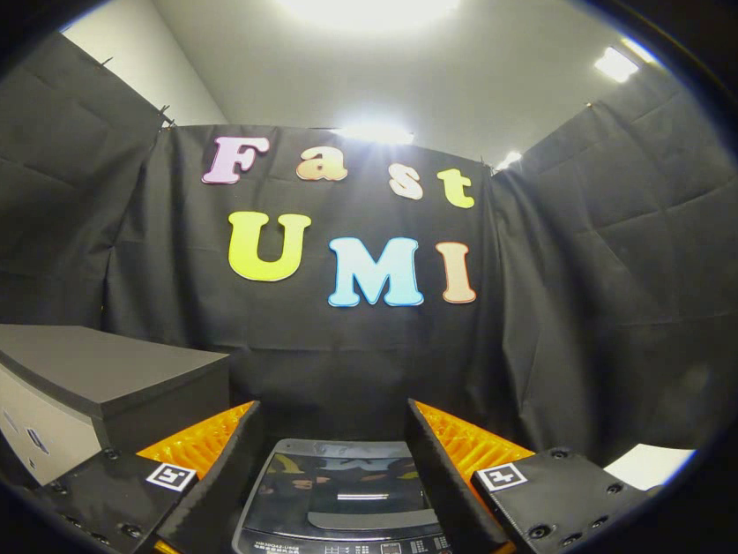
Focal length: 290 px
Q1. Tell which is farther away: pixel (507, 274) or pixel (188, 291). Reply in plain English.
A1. It's pixel (507, 274).

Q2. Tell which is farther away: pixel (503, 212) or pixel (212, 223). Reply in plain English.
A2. It's pixel (503, 212).

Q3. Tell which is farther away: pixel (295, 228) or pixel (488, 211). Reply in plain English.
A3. It's pixel (488, 211).

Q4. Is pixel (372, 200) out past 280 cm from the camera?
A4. no

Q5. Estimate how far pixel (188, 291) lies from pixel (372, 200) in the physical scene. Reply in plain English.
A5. Straight line: 83.2 cm.

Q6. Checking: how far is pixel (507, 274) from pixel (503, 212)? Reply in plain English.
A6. Approximately 40.8 cm.

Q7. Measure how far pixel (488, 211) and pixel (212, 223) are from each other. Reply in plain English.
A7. ~127.8 cm

